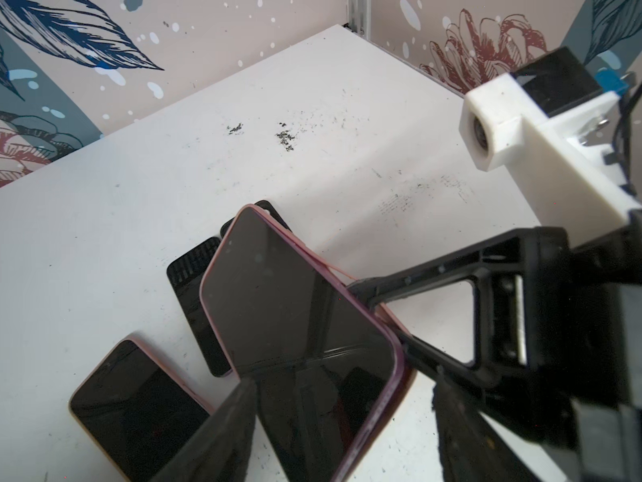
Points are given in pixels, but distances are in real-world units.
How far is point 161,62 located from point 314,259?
528 mm

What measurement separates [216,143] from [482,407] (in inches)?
18.64

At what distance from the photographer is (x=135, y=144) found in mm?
476

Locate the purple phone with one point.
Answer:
(292, 300)

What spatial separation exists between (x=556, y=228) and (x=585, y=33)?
0.42 meters

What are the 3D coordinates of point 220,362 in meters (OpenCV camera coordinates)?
(-0.100, 0.116, 0.288)

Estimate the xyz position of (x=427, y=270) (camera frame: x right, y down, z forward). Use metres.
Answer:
(0.045, 0.012, 0.111)

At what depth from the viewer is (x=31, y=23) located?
1.270 ft

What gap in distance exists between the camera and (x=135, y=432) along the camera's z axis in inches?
10.44

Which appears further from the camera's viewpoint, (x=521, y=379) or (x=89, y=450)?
(x=89, y=450)

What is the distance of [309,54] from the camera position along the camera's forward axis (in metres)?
0.56

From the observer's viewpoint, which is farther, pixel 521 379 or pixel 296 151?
pixel 296 151

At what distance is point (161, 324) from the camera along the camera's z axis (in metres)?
0.32

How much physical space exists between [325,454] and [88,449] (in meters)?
0.28

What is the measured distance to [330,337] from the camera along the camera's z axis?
13.1 cm

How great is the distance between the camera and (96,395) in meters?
0.28

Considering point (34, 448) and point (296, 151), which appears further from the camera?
point (296, 151)

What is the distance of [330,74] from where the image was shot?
1.685 feet
